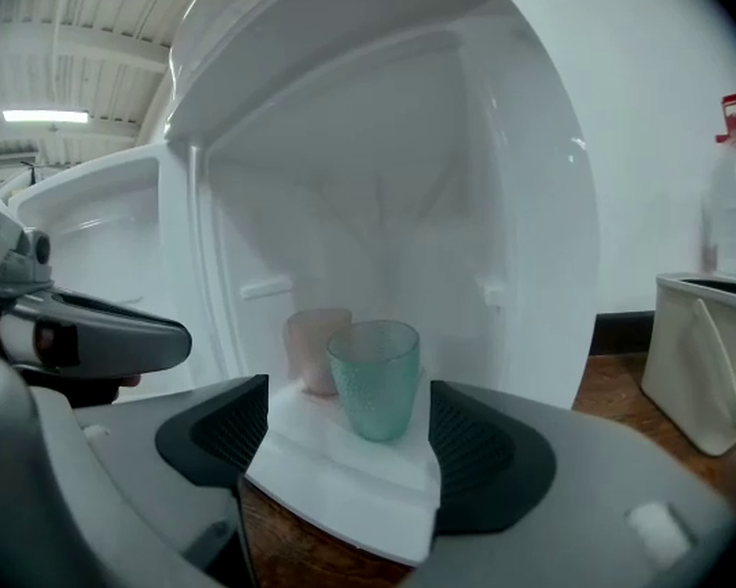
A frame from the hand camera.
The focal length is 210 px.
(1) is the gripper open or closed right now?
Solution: The gripper is open.
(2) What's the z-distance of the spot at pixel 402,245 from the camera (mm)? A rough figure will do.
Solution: 261
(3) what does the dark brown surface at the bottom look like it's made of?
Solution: It looks like wood.
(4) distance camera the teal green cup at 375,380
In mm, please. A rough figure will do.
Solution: 145
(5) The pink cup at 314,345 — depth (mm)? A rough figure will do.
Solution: 220
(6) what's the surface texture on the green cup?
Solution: small raised bumps
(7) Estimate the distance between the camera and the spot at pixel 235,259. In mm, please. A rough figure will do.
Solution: 186
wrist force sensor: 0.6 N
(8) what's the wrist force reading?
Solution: The wrist force sensor reads 0.6 N.
